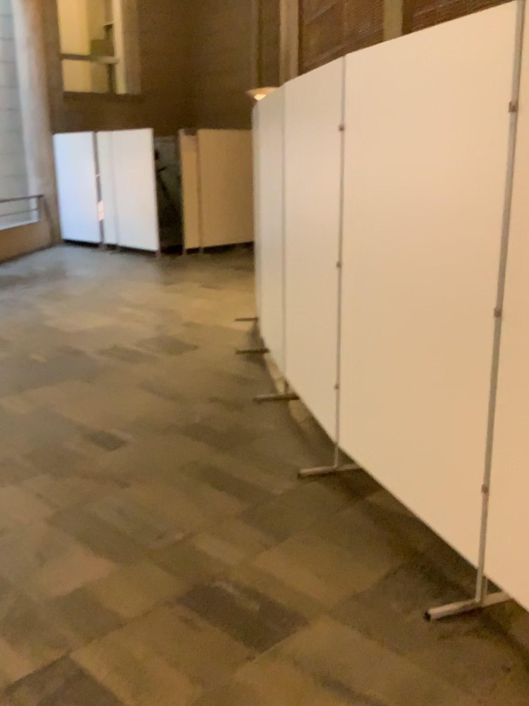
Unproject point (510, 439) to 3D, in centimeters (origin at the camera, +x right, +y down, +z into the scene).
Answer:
(76, 27, 228)

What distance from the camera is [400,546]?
2966mm

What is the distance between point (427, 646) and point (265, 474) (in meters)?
1.45

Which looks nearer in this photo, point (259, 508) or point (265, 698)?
point (265, 698)

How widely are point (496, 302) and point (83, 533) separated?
75.9 inches

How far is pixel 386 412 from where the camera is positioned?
312 centimetres

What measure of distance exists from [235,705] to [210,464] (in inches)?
68.8

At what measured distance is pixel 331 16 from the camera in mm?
4284

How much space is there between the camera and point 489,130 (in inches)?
88.7

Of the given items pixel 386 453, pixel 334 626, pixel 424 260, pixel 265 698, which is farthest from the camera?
pixel 386 453

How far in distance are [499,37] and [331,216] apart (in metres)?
1.53

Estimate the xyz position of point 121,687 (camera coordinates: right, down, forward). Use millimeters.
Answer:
(-428, 1003, 2183)

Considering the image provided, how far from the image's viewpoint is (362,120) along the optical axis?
3063mm

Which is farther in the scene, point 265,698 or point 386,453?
point 386,453

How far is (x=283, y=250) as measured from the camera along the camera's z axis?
13.9 ft

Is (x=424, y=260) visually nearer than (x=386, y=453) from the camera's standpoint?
Yes

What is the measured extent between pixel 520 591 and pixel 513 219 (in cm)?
114

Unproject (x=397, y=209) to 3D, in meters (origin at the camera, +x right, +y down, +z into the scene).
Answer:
(0.51, -0.55, 2.85)

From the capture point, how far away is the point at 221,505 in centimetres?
333

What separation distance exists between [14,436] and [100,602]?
181 cm

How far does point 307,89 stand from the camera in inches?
150

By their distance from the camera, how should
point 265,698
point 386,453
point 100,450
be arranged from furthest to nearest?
point 100,450 → point 386,453 → point 265,698

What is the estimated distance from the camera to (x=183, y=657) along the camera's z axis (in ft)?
7.60
